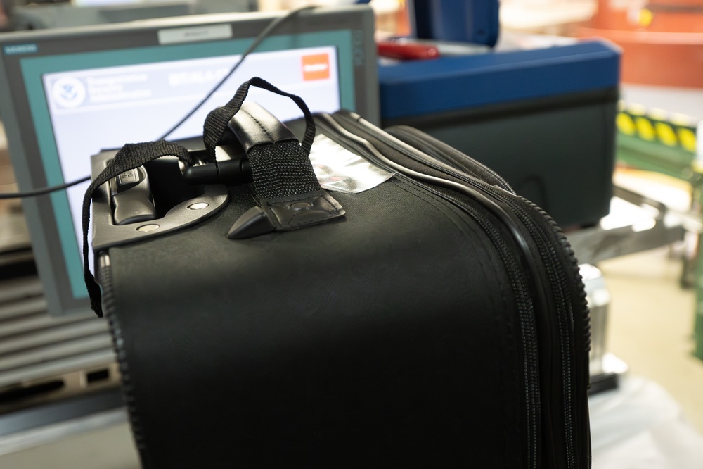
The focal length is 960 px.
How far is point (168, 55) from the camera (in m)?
1.285
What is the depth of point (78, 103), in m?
1.275
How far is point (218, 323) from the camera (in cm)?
76.7
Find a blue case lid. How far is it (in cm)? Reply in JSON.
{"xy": [496, 77], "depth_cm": 142.7}
